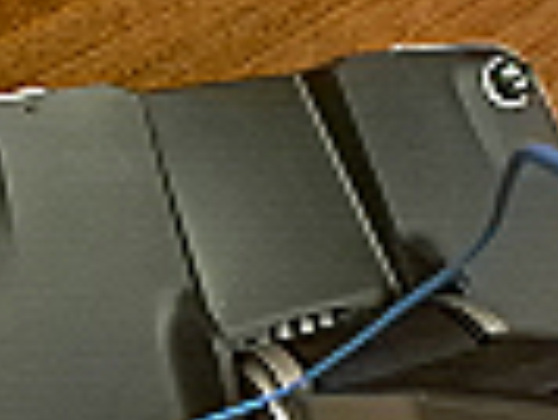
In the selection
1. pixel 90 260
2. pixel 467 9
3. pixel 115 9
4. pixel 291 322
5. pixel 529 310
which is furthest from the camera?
pixel 467 9

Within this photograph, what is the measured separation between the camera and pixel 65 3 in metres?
0.757

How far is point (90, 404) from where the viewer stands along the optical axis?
0.376 meters

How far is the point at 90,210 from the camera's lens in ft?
1.392

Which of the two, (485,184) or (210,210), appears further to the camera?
(485,184)

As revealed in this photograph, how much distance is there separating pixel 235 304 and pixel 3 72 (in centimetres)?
47.6

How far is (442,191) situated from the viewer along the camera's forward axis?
559 mm

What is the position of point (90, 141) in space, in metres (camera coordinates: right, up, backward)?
(-0.152, 0.056, -0.444)

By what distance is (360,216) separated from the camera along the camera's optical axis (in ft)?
1.795

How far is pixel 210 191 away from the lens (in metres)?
0.503

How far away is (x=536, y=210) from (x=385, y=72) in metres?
0.196

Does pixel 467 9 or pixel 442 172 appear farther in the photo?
pixel 467 9

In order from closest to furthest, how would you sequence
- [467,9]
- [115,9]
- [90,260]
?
[90,260] < [115,9] < [467,9]

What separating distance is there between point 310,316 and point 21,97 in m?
0.299

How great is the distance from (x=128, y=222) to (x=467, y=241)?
0.311 m

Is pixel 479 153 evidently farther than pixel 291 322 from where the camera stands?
Yes

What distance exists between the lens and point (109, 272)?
412 millimetres

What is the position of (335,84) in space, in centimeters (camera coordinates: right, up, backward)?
(5.2, 12.0, -56.3)

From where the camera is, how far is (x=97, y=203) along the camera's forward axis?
427mm

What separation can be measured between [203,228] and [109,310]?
11.8 cm

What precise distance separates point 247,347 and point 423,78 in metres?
0.341

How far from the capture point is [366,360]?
14.25 inches

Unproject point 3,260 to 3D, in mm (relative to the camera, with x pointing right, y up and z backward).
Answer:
(-201, -37, -391)
